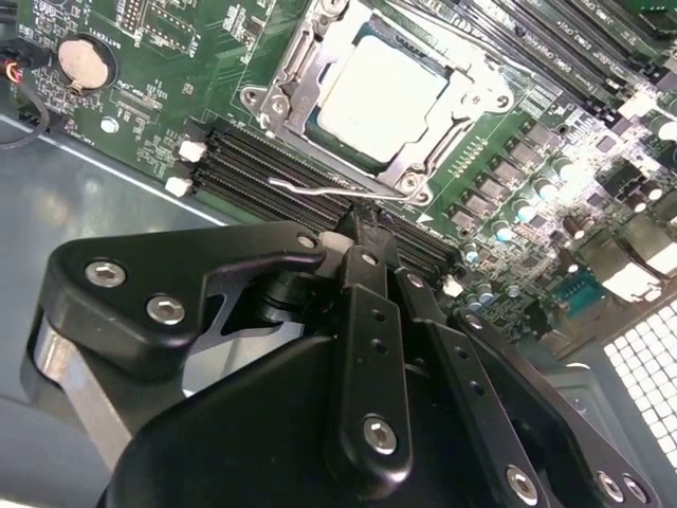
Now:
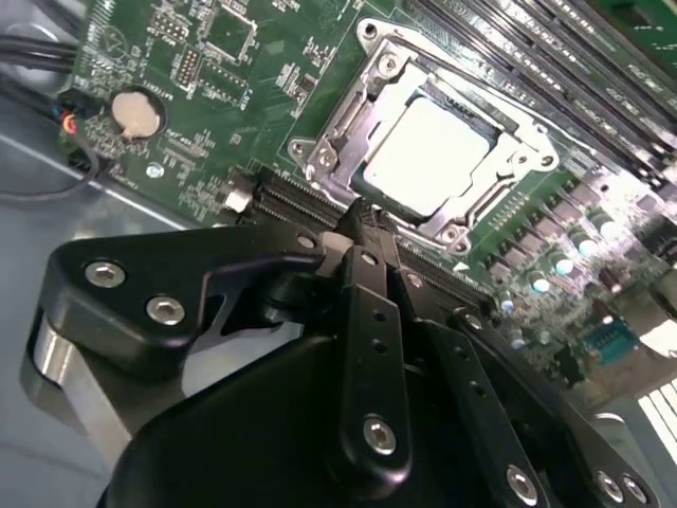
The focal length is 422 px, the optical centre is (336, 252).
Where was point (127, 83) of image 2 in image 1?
[72, 31]
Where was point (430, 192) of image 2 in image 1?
[387, 138]
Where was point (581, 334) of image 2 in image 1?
[550, 287]
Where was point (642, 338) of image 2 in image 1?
[606, 283]
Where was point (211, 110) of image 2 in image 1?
[160, 58]
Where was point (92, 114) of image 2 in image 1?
[39, 65]
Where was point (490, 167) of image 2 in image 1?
[444, 110]
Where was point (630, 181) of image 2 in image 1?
[587, 120]
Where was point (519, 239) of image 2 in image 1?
[480, 186]
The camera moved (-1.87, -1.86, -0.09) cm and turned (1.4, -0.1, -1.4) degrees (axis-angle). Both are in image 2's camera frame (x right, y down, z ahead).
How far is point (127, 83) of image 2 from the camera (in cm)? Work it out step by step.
Same point in image 1: (72, 31)
Lens distortion: small
Corrected for the turn = (72, 31) rotated by (-1.4, 0.1, 1.4) degrees = (82, 38)
Parallax in x = 82 - 127 = -45 px
Pixels from centre = 82 - 336 = -254 px
Depth = (focal length * move right - pixels from centre * move ahead) / parallax = (422 * (-1.87) - (-254) * (-0.09)) / (-45) = (-789.14 - 22.86) / (-45) = -812 / (-45) = 18.0 cm
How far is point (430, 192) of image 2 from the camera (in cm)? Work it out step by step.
Same point in image 1: (387, 138)
Lens distortion: small
Corrected for the turn = (387, 138) rotated by (-1.4, 0.1, 1.4) degrees = (390, 150)
Parallax in y = 150 - 192 = -42 px
Pixels from centre = 150 - 252 = -102 px
Depth = (focal length * move down - pixels from centre * move ahead) / parallax = (422 * (-1.86) - (-102) * (-0.09)) / (-42) = (-784.92 - 9.18) / (-42) = -794.1 / (-42) = 18.9 cm
